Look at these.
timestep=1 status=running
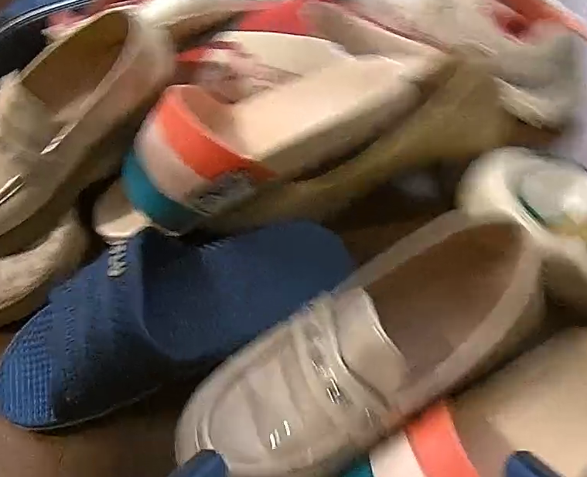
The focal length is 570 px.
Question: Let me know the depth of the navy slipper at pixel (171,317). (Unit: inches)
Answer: Roughly 12.8 in from the viewpoint.

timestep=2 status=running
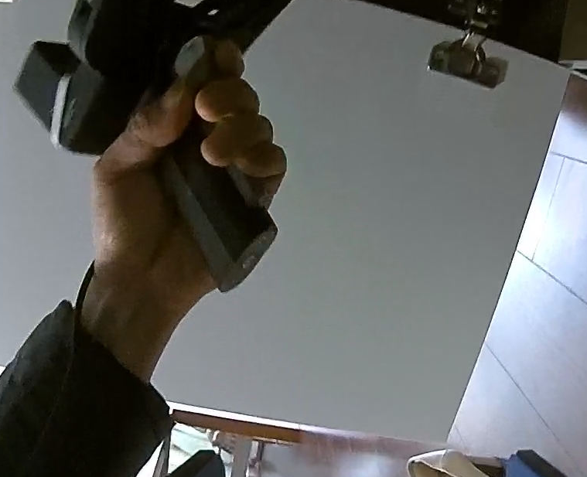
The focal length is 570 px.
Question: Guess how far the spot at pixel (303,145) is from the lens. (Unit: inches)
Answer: Depth: 19.0 in.

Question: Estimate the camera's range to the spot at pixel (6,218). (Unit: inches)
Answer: About 19.1 in from the camera.

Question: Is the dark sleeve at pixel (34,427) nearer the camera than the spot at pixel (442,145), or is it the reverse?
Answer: The dark sleeve at pixel (34,427) is closest.

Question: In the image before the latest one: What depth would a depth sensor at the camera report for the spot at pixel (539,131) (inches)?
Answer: About 17.7 in.

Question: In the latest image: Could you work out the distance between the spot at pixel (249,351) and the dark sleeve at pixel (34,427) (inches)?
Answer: The distance is about 10.9 in.

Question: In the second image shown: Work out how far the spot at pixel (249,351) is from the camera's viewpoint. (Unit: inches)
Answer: Roughly 20.8 in.

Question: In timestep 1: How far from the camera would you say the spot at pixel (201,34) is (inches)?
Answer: About 17.8 in from the camera.

